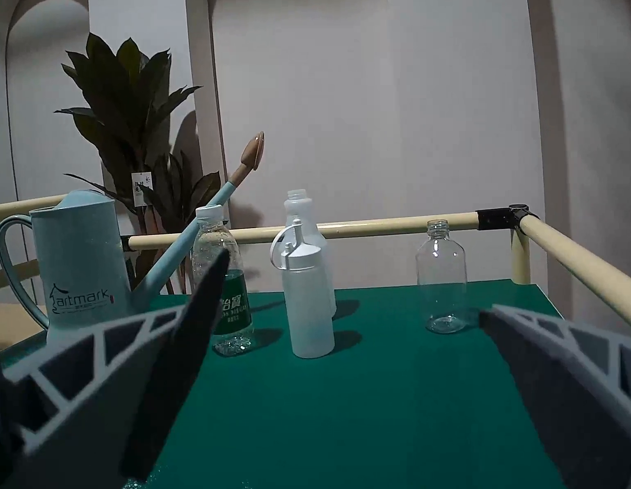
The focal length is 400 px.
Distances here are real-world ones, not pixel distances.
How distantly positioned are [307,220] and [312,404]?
25.0cm

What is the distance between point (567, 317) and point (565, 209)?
1.525ft

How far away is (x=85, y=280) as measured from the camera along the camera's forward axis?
51.9 centimetres

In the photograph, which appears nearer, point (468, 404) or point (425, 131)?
point (468, 404)

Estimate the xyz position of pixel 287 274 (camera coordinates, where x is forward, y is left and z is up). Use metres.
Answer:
(0.464, 0.033, -0.035)

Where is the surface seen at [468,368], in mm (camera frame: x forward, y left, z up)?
(409, -157, -131)

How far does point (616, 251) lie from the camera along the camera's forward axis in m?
1.48

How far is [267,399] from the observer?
16.18 inches

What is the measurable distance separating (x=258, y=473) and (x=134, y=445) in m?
0.26

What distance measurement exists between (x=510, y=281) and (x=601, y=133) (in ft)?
4.05

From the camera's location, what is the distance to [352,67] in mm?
1571

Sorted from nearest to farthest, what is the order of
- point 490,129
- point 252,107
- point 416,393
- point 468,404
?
point 468,404 < point 416,393 < point 490,129 < point 252,107

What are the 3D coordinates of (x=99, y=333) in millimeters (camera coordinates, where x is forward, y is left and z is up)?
(86, 46, -19)

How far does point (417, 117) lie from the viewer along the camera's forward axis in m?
1.38

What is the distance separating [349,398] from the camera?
0.39 m

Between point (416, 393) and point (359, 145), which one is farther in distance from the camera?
point (359, 145)

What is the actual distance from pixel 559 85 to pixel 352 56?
85.1cm

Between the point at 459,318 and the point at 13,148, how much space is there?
2.50 metres

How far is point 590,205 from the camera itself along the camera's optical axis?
1.47 metres

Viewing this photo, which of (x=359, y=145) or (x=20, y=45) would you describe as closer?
(x=359, y=145)

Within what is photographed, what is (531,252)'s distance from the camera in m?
1.38

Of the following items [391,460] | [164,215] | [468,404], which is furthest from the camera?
[164,215]

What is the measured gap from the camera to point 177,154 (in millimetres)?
1622
